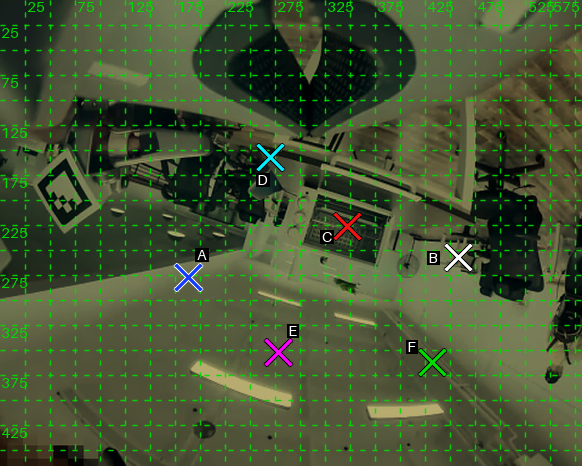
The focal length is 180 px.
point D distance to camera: 1.9 feet
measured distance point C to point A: 12.3 feet
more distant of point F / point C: point F
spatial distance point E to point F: 10.8 feet
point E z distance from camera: 12.4 feet
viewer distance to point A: 11.5 feet
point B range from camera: 10.4 feet
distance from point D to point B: 15.5 feet
